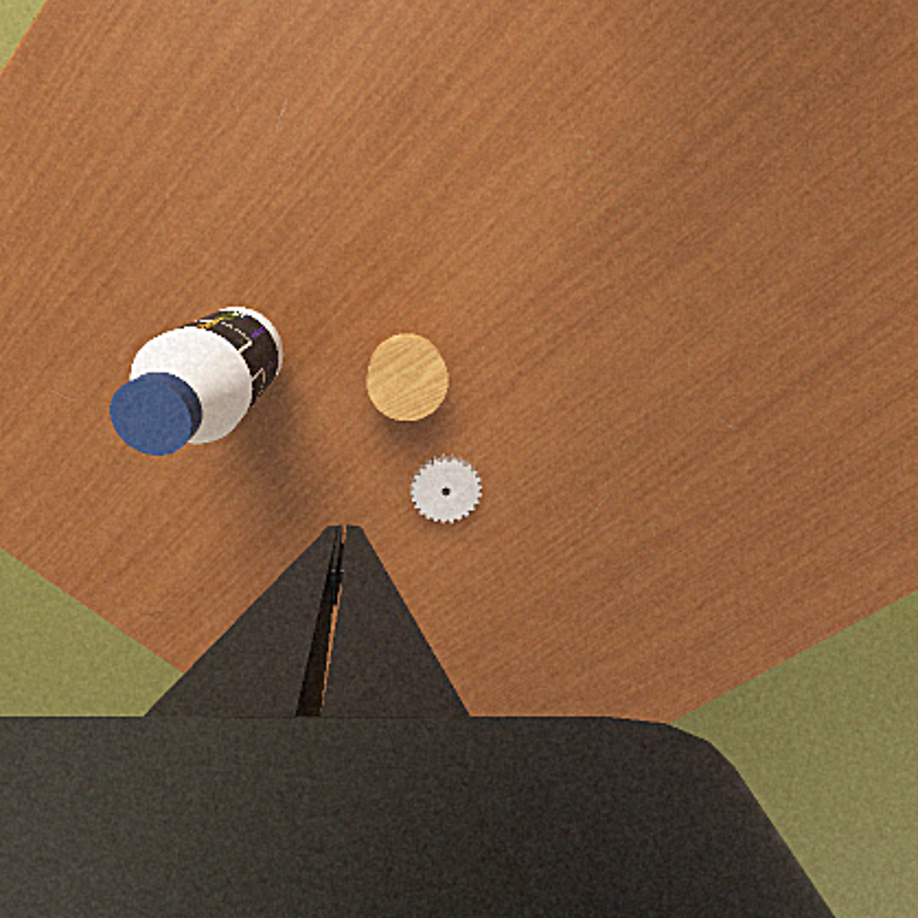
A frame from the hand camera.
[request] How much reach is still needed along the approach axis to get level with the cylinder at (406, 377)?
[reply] 17.2 centimetres
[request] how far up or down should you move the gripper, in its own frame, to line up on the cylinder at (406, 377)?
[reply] up 0.4 centimetres
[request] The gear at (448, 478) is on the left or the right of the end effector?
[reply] right
